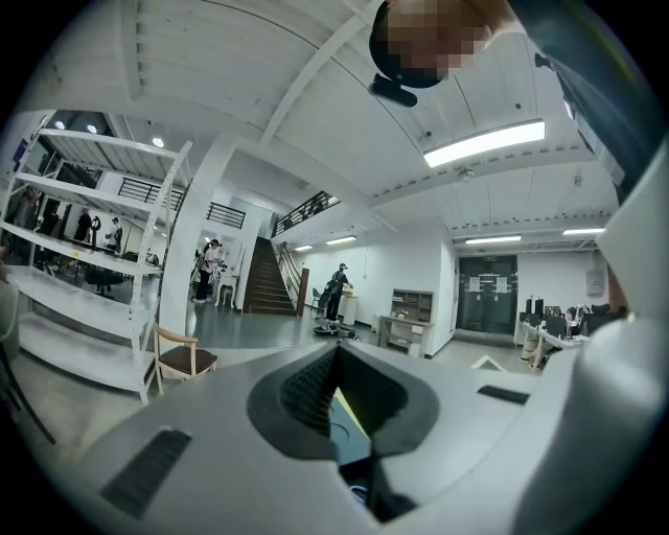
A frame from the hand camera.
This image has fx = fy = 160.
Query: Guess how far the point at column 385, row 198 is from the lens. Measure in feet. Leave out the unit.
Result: 7.7
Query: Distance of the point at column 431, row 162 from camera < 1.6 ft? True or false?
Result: False
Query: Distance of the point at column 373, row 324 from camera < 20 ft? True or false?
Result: True
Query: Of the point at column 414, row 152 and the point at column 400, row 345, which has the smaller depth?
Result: point at column 414, row 152
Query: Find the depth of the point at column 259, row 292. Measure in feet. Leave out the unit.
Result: 11.2
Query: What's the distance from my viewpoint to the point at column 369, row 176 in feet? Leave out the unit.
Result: 6.8
